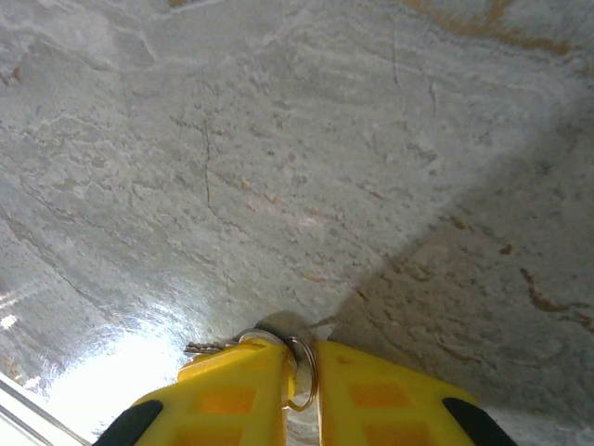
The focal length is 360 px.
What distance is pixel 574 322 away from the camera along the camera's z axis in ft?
0.209

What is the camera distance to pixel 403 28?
6.0cm

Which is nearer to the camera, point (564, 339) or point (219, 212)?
point (564, 339)

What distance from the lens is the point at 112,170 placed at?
0.342 feet

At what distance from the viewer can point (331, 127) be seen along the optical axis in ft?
0.233

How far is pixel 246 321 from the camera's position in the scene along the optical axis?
0.333 feet

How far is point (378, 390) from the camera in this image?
7.2cm

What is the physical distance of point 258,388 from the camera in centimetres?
6.9

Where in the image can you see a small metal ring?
(313,367)

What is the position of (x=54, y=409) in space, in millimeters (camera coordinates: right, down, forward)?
(-131, 99, 192)

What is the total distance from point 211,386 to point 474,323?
0.177ft

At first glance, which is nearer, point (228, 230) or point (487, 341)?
point (487, 341)

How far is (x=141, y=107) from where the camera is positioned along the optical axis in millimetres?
91

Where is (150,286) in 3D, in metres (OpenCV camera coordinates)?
(-0.047, 0.020, 0.115)

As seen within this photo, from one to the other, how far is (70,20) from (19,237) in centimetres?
9.3

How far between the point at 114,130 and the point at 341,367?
3.31 inches

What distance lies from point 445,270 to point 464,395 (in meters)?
0.024

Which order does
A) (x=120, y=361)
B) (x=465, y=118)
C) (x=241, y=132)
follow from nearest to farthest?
(x=465, y=118), (x=241, y=132), (x=120, y=361)

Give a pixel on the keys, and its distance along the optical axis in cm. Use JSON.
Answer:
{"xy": [206, 348], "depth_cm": 11.3}
